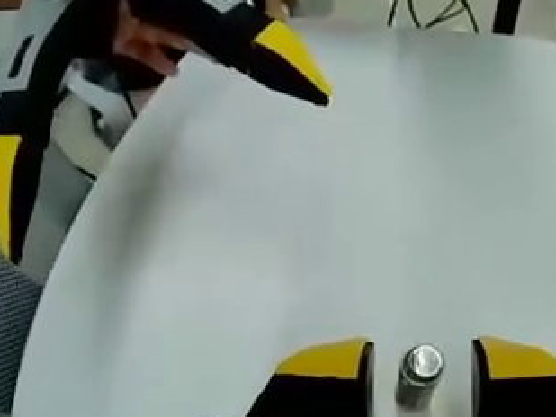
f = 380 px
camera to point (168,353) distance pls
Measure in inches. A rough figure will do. around 8 in
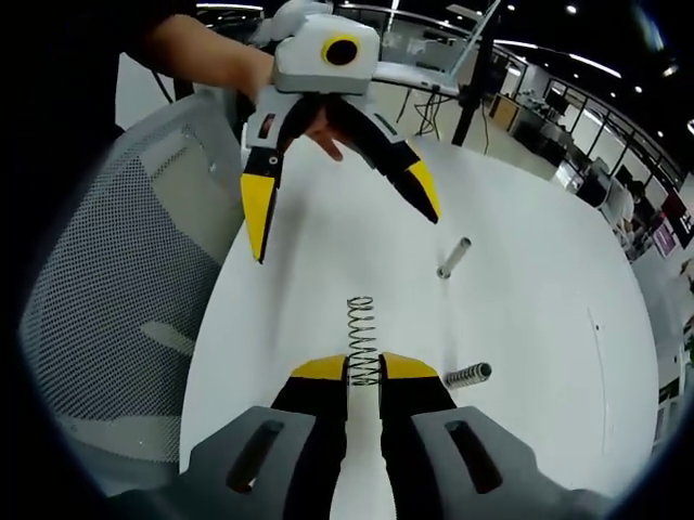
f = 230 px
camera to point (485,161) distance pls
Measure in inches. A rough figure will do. around 19 in
